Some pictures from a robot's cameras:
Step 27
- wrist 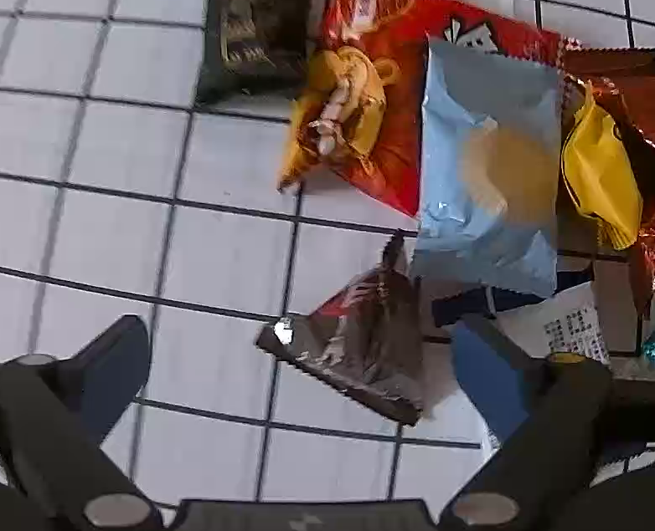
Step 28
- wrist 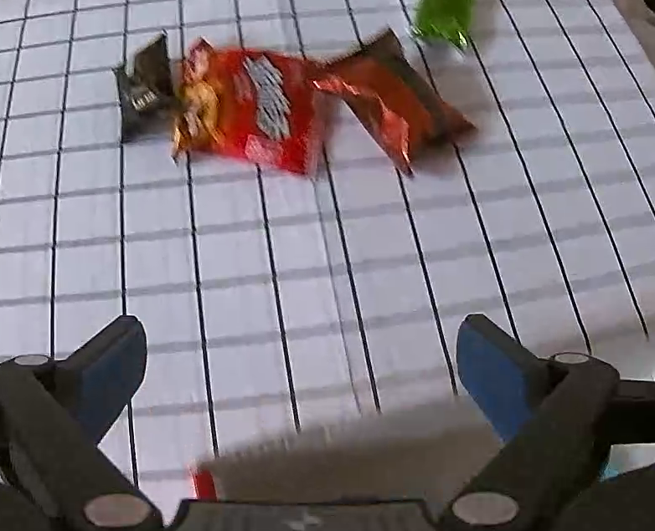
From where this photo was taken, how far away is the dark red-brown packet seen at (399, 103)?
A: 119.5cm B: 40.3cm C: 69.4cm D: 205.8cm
B: 40.3cm

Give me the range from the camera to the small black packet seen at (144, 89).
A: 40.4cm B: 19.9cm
A: 40.4cm

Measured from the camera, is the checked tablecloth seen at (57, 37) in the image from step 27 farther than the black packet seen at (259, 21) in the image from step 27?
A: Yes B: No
A: Yes

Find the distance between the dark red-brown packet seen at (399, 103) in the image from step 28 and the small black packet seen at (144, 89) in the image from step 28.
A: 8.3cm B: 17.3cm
B: 17.3cm

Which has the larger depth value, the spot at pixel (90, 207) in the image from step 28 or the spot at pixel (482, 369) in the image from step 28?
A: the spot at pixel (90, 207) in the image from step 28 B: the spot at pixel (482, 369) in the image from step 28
A: the spot at pixel (90, 207) in the image from step 28

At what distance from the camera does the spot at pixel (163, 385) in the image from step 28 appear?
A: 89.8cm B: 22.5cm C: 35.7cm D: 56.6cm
C: 35.7cm

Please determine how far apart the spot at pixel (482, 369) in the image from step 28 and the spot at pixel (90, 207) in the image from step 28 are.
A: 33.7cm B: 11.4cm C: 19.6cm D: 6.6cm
A: 33.7cm

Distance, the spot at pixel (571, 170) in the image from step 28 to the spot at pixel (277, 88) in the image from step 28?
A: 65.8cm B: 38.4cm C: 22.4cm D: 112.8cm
C: 22.4cm

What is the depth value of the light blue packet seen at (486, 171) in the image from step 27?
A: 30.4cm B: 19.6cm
B: 19.6cm

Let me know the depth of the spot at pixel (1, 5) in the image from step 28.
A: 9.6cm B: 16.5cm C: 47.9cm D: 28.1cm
C: 47.9cm

